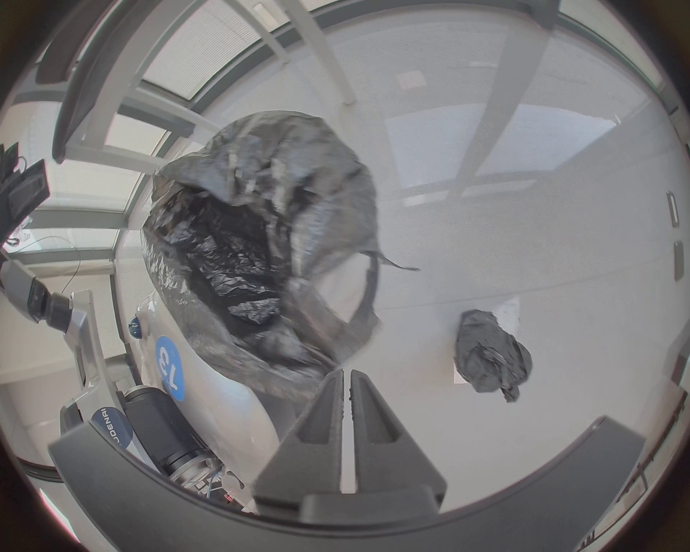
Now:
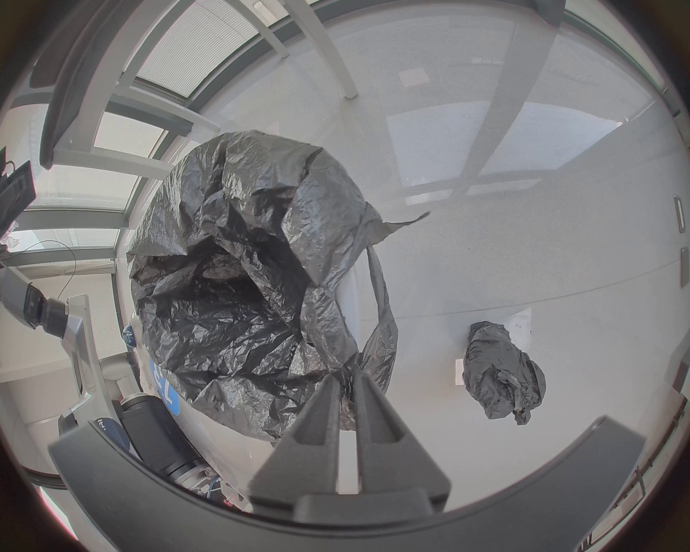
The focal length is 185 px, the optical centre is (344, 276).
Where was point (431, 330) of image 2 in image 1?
[424, 319]
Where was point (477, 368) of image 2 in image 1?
[465, 347]
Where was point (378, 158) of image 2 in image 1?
[376, 160]
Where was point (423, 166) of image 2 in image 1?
[417, 167]
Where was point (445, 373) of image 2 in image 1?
[439, 360]
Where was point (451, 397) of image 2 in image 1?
[445, 384]
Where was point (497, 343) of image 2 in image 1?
[484, 325]
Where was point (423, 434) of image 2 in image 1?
[419, 422]
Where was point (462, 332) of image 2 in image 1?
[453, 321]
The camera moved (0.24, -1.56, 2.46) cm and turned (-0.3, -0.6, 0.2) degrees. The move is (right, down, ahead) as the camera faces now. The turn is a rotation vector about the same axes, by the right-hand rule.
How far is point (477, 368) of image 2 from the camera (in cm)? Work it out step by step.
Match in image 1: (465, 347)
Lens distortion: too large to triangulate
Depth by eye ≈ 14.7 cm
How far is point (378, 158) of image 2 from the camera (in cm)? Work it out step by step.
Match in image 1: (376, 160)
Lens distortion: too large to triangulate
Depth by eye ≈ 28.7 cm
